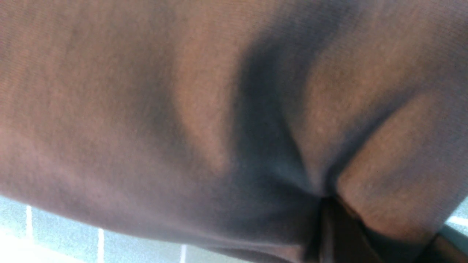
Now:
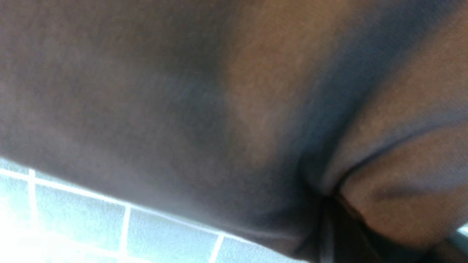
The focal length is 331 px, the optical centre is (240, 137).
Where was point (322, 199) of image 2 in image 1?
on the gripper
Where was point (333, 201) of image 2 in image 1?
on the gripper
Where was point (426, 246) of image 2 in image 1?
on the gripper
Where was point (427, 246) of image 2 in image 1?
on the gripper
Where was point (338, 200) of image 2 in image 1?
on the gripper
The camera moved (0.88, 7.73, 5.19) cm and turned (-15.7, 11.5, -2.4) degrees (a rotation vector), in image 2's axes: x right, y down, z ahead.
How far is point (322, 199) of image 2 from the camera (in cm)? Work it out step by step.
Match in image 1: it moves with the camera, so can't triangulate
Depth by eye ~ 10.4 cm
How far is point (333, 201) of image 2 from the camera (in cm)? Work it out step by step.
Match in image 1: it moves with the camera, so can't triangulate
Depth by eye ~ 10.4 cm
